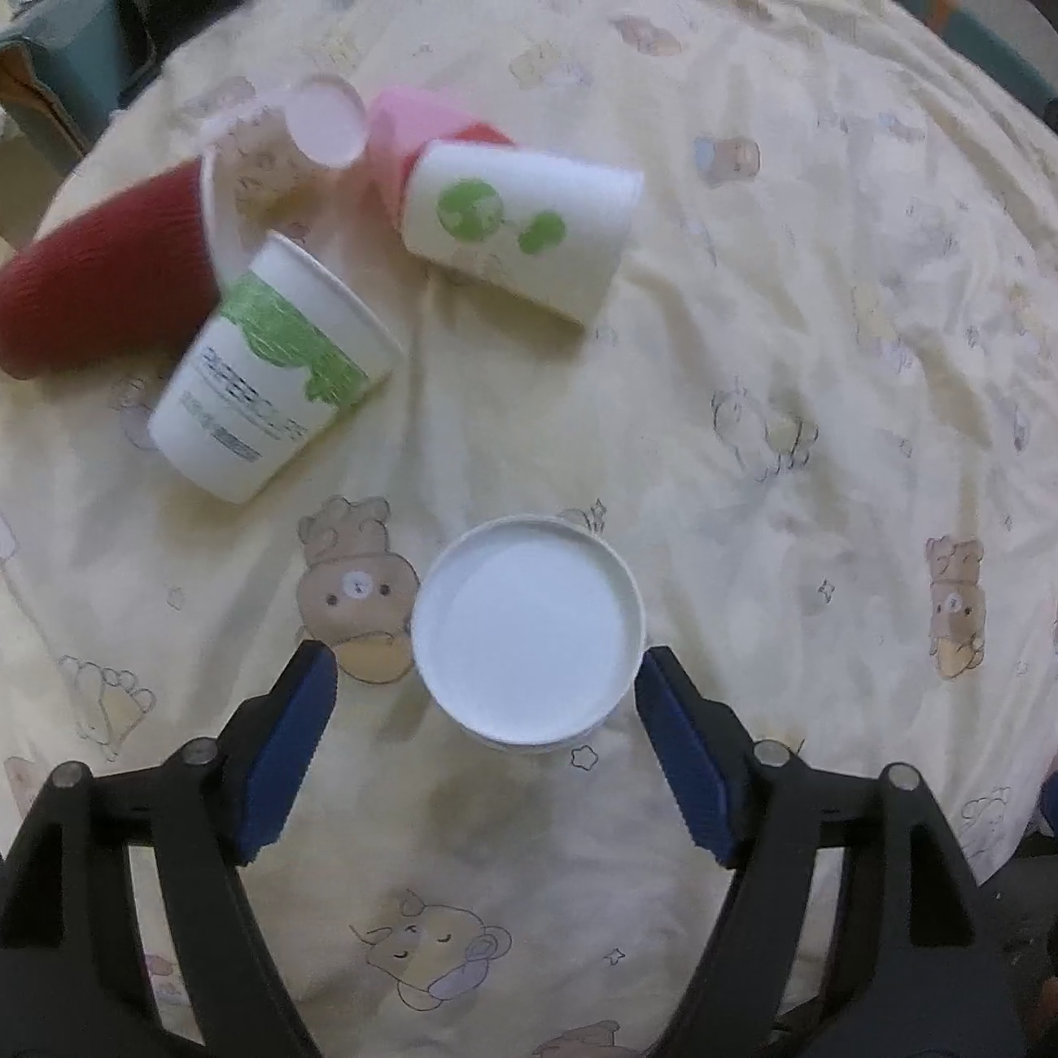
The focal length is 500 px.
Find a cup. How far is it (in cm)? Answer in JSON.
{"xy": [528, 615], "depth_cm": 11.2}
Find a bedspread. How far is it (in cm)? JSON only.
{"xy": [840, 409], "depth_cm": 18.9}
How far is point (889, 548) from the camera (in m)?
0.176
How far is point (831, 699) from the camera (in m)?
0.163
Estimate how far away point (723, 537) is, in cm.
18.2
